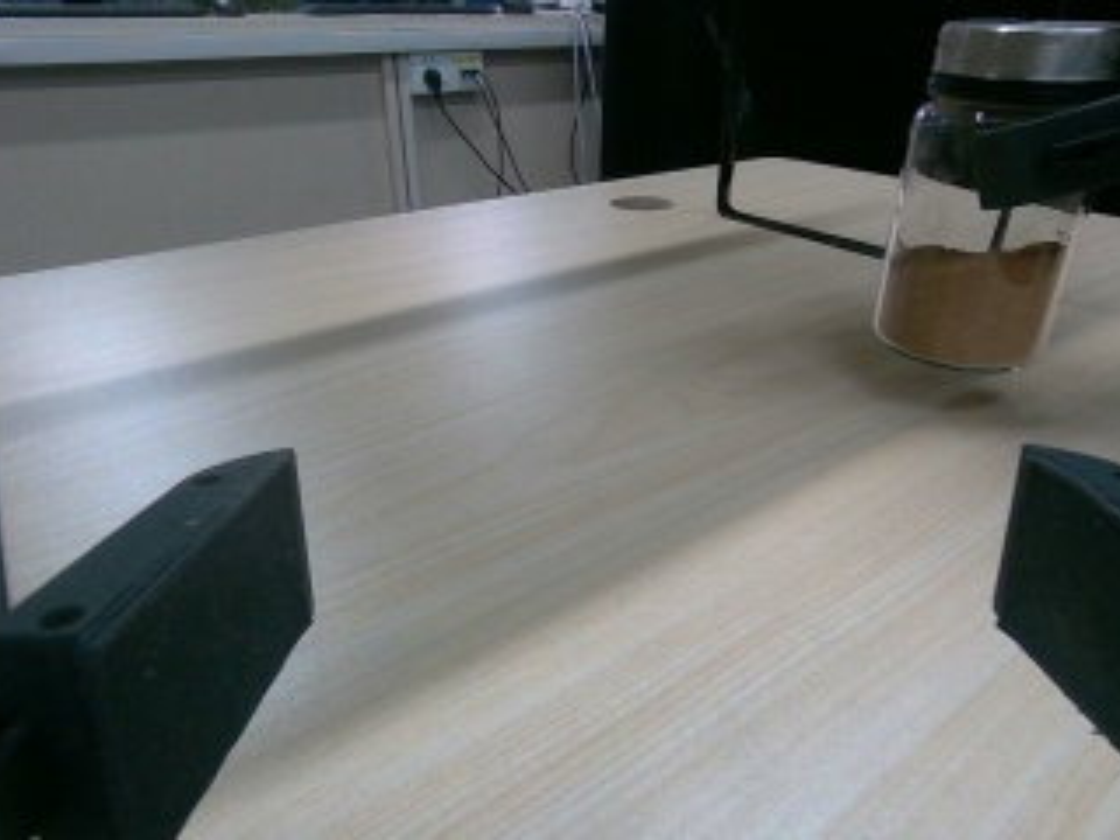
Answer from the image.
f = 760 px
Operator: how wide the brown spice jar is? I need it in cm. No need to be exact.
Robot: about 4 centimetres
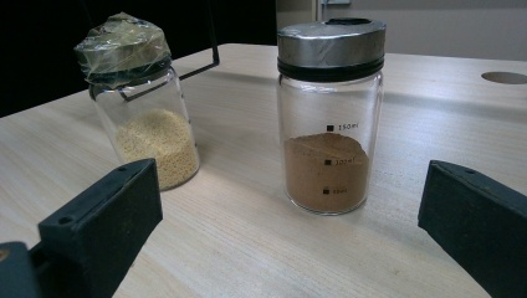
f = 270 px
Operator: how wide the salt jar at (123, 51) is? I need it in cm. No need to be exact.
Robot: about 6 centimetres
